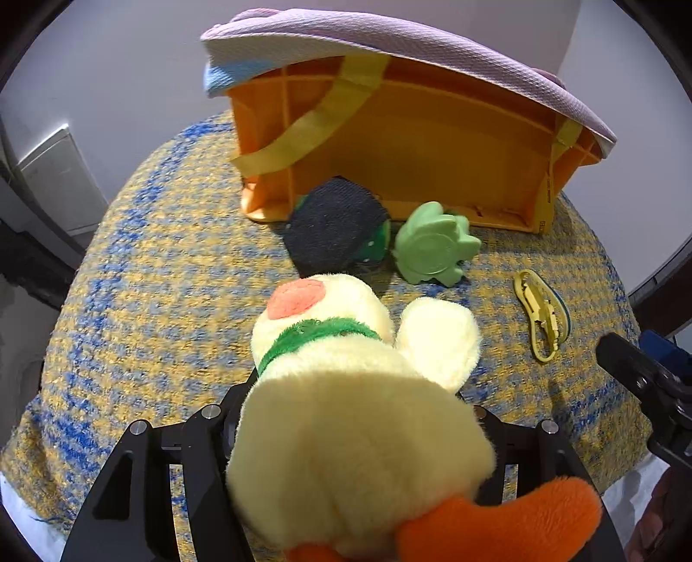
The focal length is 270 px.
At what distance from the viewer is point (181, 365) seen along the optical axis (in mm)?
125

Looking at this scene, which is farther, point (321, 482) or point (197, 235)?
point (197, 235)

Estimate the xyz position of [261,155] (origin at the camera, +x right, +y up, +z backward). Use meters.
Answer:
(-0.049, 0.077, -0.135)

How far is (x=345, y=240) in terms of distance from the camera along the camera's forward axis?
127mm

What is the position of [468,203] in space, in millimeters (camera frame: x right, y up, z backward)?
(103, 71, -197)

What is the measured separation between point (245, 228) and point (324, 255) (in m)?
0.083

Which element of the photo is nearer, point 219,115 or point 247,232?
point 247,232

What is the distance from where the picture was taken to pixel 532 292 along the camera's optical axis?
16.7 cm

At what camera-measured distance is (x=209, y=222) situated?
17.9 cm

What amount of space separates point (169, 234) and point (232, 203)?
0.057 metres

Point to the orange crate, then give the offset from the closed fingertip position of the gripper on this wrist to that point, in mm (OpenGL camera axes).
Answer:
(414, 143), offset (46, 129, -19)

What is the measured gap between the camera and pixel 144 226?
175 millimetres

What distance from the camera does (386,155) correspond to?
0.158 meters

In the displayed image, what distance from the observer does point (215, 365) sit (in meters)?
0.127

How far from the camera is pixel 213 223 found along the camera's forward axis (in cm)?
17.8

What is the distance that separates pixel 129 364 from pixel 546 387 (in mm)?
272

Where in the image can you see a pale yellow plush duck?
(358, 415)

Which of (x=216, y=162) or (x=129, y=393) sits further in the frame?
(x=216, y=162)

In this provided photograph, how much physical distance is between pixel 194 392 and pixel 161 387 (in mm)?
23
